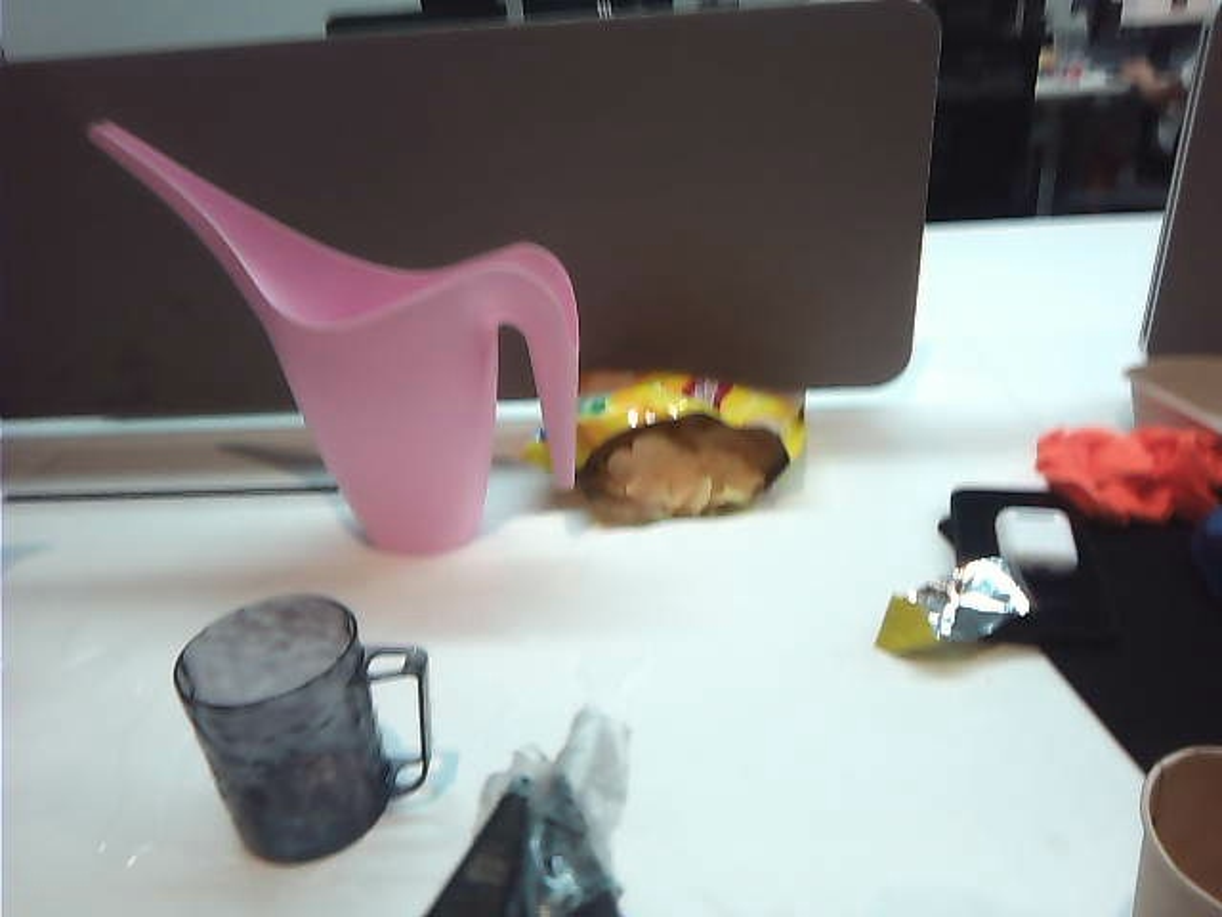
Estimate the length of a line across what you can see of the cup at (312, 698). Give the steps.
True size: about 11.8 cm
Opposite edges: (270, 599), (368, 831)
Size in pixels = sqrt((368 - 270)^2 + (831 - 599)^2) = 252 px
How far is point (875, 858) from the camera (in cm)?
37.8
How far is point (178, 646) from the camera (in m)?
0.55
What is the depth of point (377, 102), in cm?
69.3
